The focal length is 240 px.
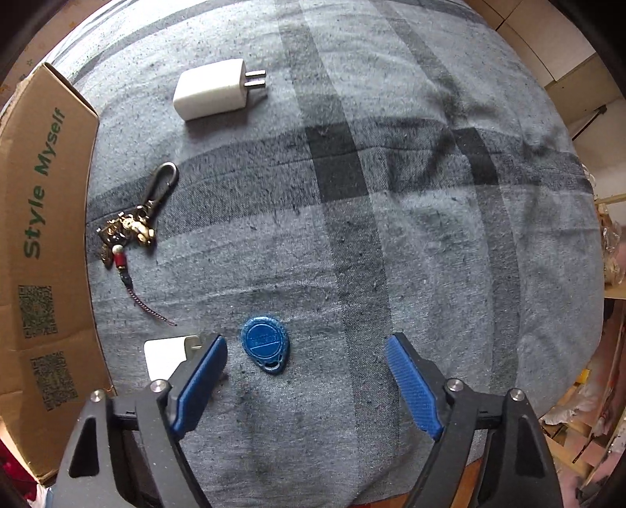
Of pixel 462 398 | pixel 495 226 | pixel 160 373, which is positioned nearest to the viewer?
pixel 462 398

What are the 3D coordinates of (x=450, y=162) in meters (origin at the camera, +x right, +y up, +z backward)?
(0.097, 0.073, -0.131)

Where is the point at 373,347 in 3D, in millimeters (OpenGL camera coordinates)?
(37, -43, -128)

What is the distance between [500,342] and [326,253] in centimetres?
14.2

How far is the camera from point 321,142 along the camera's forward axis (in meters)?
0.132

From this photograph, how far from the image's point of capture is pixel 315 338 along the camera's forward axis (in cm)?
13.0

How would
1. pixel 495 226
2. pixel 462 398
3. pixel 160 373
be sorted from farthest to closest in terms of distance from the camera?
pixel 495 226 → pixel 160 373 → pixel 462 398

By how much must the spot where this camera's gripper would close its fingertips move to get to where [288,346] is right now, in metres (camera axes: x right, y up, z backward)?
(-0.012, -0.006, -0.001)

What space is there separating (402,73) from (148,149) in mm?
205

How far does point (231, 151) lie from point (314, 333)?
0.122 metres

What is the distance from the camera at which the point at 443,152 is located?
131 mm

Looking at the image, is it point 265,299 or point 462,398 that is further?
point 265,299

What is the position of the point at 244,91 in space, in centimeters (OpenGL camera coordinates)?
(-4.4, 12.2, -12.7)

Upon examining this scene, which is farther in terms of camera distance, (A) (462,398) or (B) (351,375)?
(B) (351,375)

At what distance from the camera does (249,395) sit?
0.128 meters

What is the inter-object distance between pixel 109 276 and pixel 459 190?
9.91 inches

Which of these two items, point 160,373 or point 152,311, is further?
point 152,311

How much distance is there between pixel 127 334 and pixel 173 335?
0.136 feet

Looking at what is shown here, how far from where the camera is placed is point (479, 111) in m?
0.132

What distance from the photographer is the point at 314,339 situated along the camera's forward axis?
5.13 inches

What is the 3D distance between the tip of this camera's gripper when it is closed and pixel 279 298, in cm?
2.8

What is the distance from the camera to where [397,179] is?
5.12 inches

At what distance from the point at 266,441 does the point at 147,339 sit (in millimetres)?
103

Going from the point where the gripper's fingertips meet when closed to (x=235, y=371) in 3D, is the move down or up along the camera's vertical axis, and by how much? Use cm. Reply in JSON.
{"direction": "down", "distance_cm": 2.4}

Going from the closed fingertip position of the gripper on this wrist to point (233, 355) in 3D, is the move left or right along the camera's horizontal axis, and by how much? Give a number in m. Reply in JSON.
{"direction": "left", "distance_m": 0.045}

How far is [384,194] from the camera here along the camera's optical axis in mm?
129

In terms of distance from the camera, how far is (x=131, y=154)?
0.133 meters
